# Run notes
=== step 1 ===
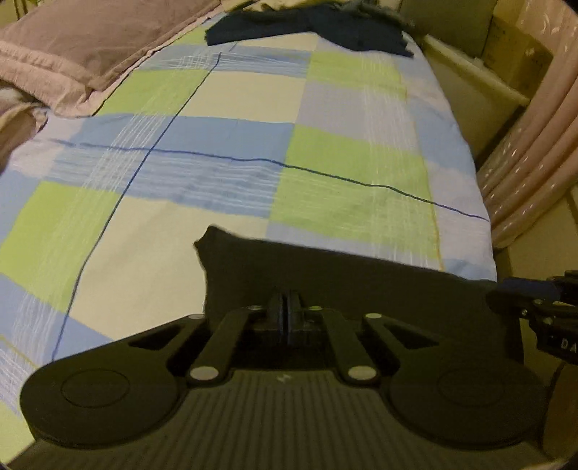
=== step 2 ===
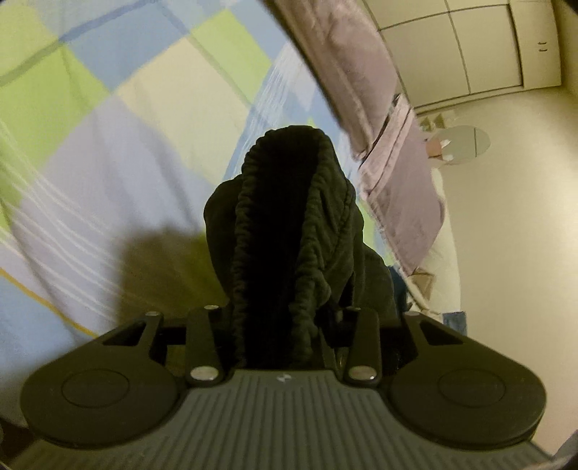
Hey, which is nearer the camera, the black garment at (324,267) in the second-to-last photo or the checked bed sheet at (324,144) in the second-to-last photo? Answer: Going with the black garment.
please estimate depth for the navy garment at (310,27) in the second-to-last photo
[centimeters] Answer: Estimated at 50.4 cm.
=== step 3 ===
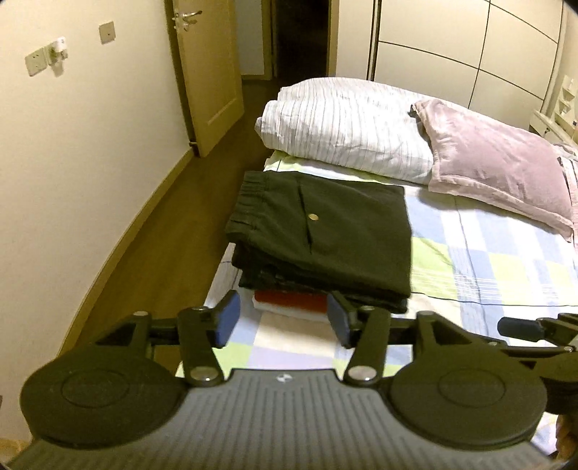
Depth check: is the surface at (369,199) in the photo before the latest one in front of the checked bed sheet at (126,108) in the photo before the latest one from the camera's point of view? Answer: Nope
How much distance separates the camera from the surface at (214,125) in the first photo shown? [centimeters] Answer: It's about 30.5 cm away.
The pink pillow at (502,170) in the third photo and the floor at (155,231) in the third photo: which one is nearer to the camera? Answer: The pink pillow is nearer.
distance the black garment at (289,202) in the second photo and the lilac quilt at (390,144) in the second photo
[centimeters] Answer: approx 80.3 cm
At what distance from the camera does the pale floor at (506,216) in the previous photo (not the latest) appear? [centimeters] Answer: Maybe 125.2 cm.
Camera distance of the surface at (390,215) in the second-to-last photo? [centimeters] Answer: Roughly 86.5 cm.
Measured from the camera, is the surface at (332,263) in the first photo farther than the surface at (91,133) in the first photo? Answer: Nope
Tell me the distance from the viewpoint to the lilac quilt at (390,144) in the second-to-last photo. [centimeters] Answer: It's 79.4 cm away.
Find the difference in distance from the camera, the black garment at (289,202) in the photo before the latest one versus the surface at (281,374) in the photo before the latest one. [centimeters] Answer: Estimated 5.7 cm.
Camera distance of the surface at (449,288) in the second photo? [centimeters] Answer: 110.5 cm.
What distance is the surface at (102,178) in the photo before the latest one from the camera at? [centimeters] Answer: The camera is 15.4 cm from the surface at (102,178) in the photo before the latest one.
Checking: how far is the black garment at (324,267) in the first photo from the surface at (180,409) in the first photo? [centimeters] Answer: Approximately 14.8 cm.
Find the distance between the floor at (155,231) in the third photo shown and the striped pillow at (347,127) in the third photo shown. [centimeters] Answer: Close to 111.7 cm.
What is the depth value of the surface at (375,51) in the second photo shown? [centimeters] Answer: That's 61.2 cm.
